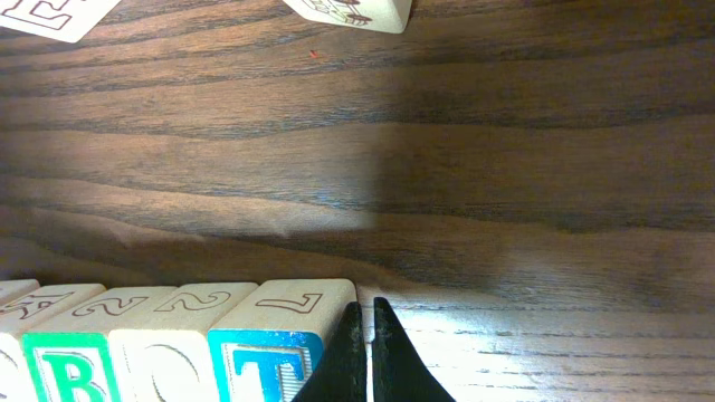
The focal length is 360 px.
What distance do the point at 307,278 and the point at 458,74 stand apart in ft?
0.24

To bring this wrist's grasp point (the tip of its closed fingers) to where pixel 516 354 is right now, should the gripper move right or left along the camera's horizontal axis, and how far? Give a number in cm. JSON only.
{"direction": "right", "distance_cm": 4.6}

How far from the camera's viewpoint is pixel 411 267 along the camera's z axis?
104 millimetres

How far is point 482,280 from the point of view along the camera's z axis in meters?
0.10

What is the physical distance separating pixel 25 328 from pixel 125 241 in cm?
3.6

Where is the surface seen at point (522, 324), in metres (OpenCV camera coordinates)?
(0.046, 0.034, 0.099)

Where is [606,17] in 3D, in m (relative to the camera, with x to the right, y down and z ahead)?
(0.058, -0.042, 0.083)

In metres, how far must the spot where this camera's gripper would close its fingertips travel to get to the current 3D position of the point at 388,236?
0.03

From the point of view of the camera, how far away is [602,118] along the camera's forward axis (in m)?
0.09

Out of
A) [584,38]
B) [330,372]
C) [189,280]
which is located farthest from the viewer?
[189,280]

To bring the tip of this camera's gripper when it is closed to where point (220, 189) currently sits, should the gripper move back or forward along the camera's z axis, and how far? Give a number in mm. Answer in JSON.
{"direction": "forward", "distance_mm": 20}

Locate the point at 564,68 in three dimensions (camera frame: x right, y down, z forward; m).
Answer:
(0.051, -0.031, 0.086)

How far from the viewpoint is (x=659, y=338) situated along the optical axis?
9.1 centimetres

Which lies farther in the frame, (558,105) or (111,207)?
(111,207)

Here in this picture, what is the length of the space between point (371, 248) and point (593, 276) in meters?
0.06

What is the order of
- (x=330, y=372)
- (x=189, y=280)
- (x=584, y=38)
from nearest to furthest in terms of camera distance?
(x=330, y=372) → (x=584, y=38) → (x=189, y=280)

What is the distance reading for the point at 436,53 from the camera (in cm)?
9.3

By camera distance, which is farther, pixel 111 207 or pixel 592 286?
pixel 111 207

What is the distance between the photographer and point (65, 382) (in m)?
0.10

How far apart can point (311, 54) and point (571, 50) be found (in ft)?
0.21

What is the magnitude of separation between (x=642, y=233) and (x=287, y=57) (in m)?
0.10

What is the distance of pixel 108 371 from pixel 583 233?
0.13 metres

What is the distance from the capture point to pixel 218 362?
0.292 ft

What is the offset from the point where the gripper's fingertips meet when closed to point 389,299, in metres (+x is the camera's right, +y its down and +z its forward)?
(0.011, -0.005, 0.012)

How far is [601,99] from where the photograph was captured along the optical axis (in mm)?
86

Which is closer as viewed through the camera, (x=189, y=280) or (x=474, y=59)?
(x=474, y=59)

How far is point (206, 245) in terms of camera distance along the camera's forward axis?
4.71 inches
